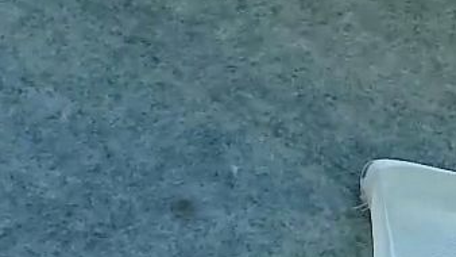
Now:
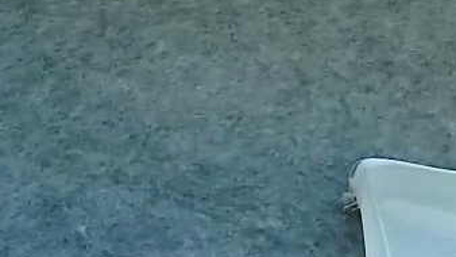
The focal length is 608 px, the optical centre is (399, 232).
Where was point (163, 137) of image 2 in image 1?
[328, 104]
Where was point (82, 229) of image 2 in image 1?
[234, 169]
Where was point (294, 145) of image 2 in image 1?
[446, 148]
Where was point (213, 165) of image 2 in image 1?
[366, 145]
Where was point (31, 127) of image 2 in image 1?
[211, 60]
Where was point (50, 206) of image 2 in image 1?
[211, 139]
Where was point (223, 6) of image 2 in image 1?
out of view
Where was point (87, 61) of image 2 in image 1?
[276, 12]
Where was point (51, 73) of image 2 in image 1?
[241, 15]
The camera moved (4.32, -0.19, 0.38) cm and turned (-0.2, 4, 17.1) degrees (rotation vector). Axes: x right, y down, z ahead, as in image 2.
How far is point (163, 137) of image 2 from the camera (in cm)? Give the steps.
Match in image 1: (328, 104)
Lens distortion: small
With the camera's turn undone = (328, 104) rotated by (0.2, -4, -17.1) degrees = (250, 133)
Shift in x = 250 - 163 = 87 px
Pixels from centre = 250 - 399 = -149 px
Depth = (focal length * move right - pixels from centre * move ahead) / shift = (608 * 4.32 - (-149) * 0.38) / 87 = (2626.56 - (-56.62)) / 87 = 2683.18 / 87 = 30.8 cm
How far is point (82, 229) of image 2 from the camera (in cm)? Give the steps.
Match in image 1: (234, 169)
Lens distortion: small
With the camera's turn undone = (234, 169) rotated by (0.2, -4, -17.1) degrees = (176, 224)
Shift in x = 176 - 82 = 94 px
Pixels from centre = 176 - 399 = -223 px
Depth = (focal length * move right - pixels from centre * move ahead) / shift = (608 * 4.32 - (-223) * 0.38) / 94 = (2626.56 - (-84.74)) / 94 = 2711.3 / 94 = 28.8 cm
